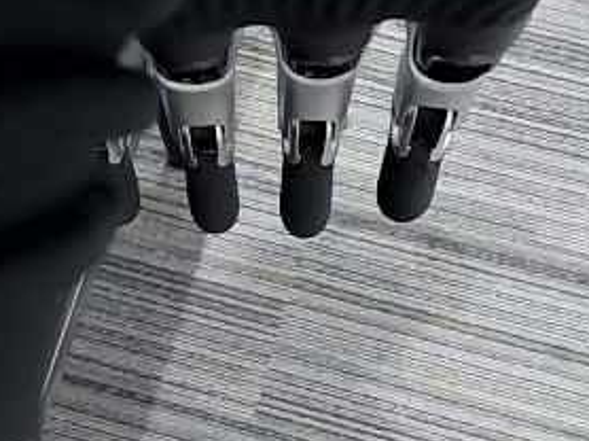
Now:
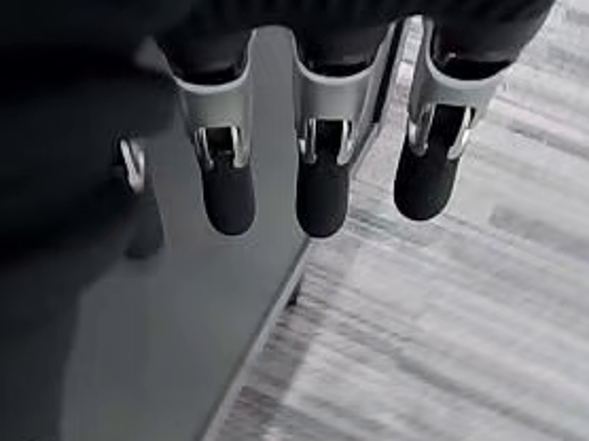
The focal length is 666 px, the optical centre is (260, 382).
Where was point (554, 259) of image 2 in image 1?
hidden
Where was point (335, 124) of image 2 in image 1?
on the gripper
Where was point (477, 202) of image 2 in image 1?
hidden
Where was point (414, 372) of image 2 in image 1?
hidden
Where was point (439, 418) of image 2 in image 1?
[363, 261]
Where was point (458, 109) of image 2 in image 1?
on the gripper
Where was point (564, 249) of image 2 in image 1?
hidden
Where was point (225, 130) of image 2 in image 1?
on the gripper
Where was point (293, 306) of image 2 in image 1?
hidden
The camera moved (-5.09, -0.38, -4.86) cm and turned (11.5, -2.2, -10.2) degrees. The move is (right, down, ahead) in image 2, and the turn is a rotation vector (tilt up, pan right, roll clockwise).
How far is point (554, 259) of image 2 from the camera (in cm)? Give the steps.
Match in image 1: hidden, so can't triangulate
Estimated depth ≈ 69.5 cm
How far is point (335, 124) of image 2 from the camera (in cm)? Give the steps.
Match in image 1: it moves with the camera, so can't triangulate
Estimated depth ≈ 15.2 cm
